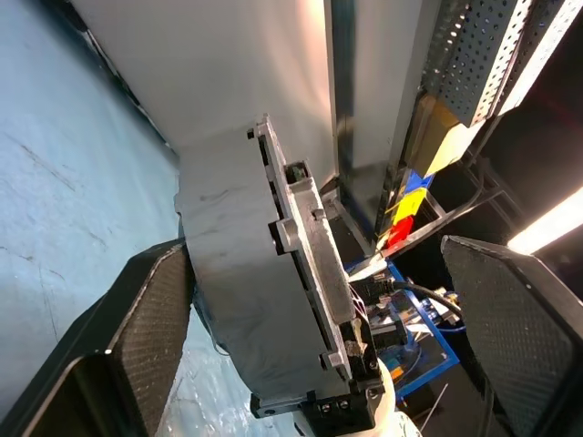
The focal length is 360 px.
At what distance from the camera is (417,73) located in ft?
2.36

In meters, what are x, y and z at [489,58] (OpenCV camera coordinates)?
(0.338, -0.276, 0.587)

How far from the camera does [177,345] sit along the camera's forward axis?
0.08 metres

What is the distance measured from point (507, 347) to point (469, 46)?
0.68 meters

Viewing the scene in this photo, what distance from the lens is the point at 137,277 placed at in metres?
0.07

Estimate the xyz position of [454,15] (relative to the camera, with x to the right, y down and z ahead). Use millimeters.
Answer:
(278, -348, 583)

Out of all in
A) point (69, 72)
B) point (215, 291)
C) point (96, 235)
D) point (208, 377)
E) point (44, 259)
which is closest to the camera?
point (215, 291)

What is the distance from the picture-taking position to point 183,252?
87 mm

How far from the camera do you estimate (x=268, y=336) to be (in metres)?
0.09

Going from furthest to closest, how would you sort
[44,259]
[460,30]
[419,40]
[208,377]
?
[419,40], [460,30], [208,377], [44,259]

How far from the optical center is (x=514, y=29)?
21.23 inches

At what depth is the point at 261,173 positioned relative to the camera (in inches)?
3.67

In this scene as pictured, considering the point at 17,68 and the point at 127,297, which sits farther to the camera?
the point at 17,68

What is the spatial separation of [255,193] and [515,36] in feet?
2.17

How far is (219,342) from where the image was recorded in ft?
0.31

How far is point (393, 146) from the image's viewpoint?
3.235 ft

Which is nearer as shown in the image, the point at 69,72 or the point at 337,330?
the point at 337,330

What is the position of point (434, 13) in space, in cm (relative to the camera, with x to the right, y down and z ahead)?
(25.1, -36.0, 59.9)

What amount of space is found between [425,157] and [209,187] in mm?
926

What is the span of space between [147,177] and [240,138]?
40.7 centimetres

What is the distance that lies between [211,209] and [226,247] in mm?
10

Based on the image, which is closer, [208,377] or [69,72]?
[208,377]

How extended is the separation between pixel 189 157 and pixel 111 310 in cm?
5.1
